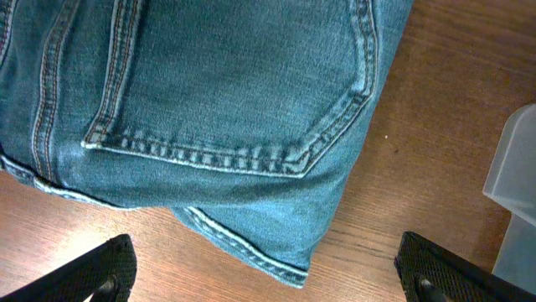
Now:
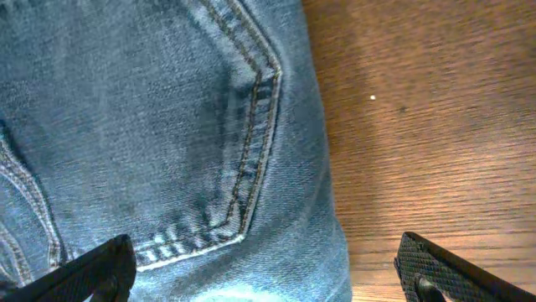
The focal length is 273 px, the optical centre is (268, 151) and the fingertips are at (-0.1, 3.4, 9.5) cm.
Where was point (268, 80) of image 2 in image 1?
[363, 96]
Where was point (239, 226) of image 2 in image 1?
[303, 168]
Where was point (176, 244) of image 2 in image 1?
[253, 161]
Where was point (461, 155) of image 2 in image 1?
[409, 190]
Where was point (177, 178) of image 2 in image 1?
[280, 119]
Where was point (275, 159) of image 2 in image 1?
[343, 140]
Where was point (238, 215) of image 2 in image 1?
[306, 161]
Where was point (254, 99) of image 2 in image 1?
[352, 101]
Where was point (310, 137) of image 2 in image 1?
[361, 139]
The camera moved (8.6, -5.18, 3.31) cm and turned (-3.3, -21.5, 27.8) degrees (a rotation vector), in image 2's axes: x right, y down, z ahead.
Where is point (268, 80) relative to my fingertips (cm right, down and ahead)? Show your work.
Match in image 1: (363, 96)
Lens distortion: small
Corrected for the turn = (363, 96) rotated by (3.3, 21.5, -27.8) degrees = (446, -9)
Disparity in x = 446 - 268 = 178 px
Pixels from centre = 446 - 268 = 178 px
Depth = (focal length * move right - pixels from centre * move ahead) / disparity = (273 * 8.6 - 178 * 3.31) / 178 = (2347.8 - 589.18) / 178 = 1758.62 / 178 = 9.9 cm
Right of the camera = (x - centre x) * depth / focal length = (268 - 268) * 9.9 / 273 = 0.0 cm
Down from the camera = (y - centre y) * depth / focal length = (80 - 151) * 9.9 / 273 = -2.6 cm
From the fingertips = (right, down, depth) - fingertips = (0.0, -2.6, 9.9) - (-0.1, 3.4, 9.5) = (0.1, -6.0, 0.4) cm
Would closing now pinch that exact spot? no
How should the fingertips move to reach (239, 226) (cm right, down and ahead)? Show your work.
Match in image 1: (303, 168)
Lens distortion: small
Corrected for the turn = (303, 168) rotated by (3.3, 21.5, -27.8) degrees = (414, 106)
Disparity in x = 414 - 239 = 175 px
Pixels from centre = 414 - 268 = 146 px
Depth = (focal length * move right - pixels from centre * move ahead) / disparity = (273 * 8.6 - 146 * 3.31) / 175 = (2347.8 - 483.26) / 175 = 1864.54 / 175 = 10.7 cm
Right of the camera = (x - centre x) * depth / focal length = (239 - 268) * 10.7 / 273 = -1.1 cm
Down from the camera = (y - centre y) * depth / focal length = (226 - 151) * 10.7 / 273 = 2.9 cm
From the fingertips = (right, down, depth) - fingertips = (-1.1, 2.9, 10.7) - (-0.1, 3.4, 9.5) = (-1.0, -0.5, 1.2) cm
Would closing now pinch that exact spot? maybe
